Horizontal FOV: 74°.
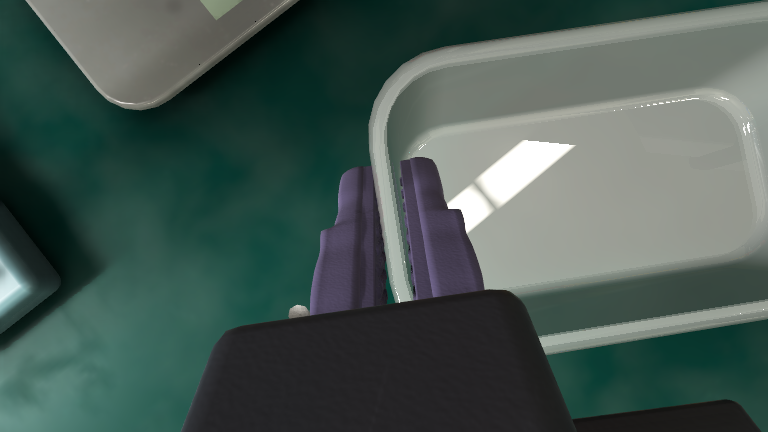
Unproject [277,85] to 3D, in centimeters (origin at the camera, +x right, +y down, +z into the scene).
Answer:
(-4.7, -5.7, 22.5)

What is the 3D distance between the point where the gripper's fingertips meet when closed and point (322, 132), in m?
0.068

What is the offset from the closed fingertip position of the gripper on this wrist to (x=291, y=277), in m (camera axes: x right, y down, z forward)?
(-0.042, 0.036, 0.050)

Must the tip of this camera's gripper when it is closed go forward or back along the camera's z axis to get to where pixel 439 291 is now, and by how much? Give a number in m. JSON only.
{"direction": "back", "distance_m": 0.067}

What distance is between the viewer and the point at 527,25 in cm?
22.9

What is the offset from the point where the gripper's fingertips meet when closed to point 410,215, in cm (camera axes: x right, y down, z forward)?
(0.5, 1.0, -3.7)

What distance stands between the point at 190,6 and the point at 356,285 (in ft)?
0.521

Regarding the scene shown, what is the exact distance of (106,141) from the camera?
0.727 feet

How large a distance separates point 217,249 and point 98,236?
0.167ft

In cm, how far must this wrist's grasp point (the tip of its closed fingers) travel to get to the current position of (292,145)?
7.2

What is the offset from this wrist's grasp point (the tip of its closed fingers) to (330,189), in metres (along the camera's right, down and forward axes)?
(-0.025, -0.001, 0.053)

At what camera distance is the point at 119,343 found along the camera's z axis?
8.49 inches

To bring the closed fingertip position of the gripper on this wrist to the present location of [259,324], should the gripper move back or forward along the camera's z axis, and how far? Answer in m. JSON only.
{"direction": "back", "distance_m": 0.117}

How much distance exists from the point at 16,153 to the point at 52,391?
102mm

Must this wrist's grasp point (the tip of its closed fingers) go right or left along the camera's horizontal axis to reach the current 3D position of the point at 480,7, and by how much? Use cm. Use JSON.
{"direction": "right", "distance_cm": 4.1}

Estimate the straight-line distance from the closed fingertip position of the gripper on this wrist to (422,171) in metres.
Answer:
0.019

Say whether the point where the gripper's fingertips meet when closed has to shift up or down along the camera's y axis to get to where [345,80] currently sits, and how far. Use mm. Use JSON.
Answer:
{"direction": "up", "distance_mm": 49}

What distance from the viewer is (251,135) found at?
0.223m

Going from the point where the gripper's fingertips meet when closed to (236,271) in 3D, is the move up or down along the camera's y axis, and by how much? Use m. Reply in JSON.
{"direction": "down", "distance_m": 0.034}

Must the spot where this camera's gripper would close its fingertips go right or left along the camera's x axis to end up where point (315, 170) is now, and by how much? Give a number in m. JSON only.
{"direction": "left", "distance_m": 0.032}
